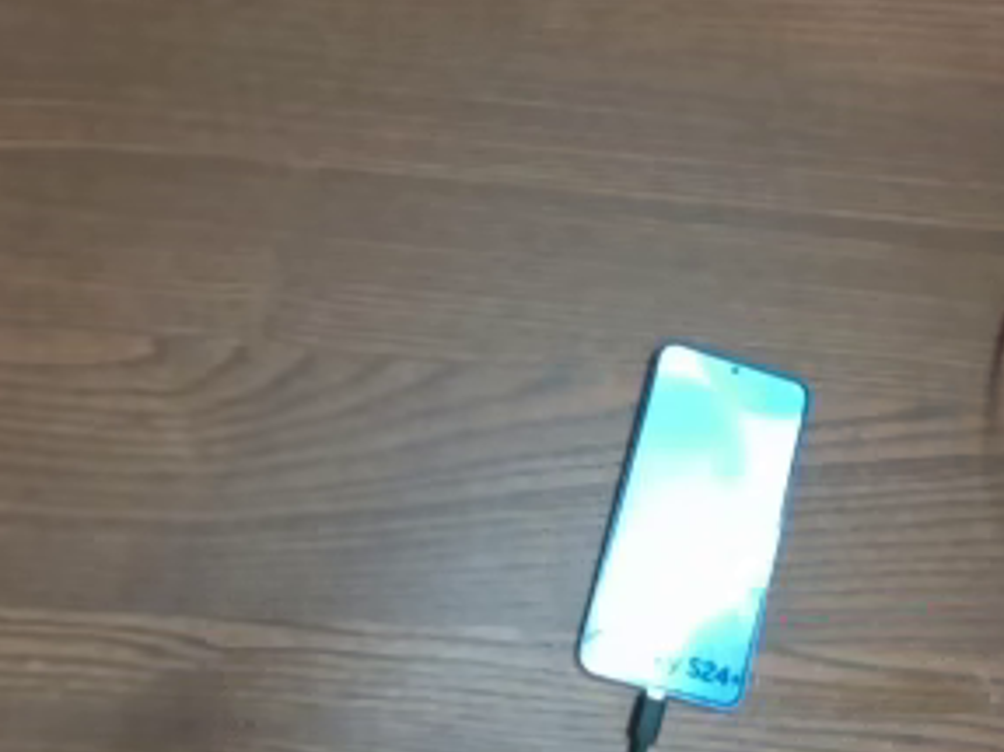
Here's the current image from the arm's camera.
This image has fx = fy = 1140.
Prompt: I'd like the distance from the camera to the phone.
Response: 19.8 in.

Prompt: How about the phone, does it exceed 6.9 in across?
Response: No.

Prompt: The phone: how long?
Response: 6.1 in.

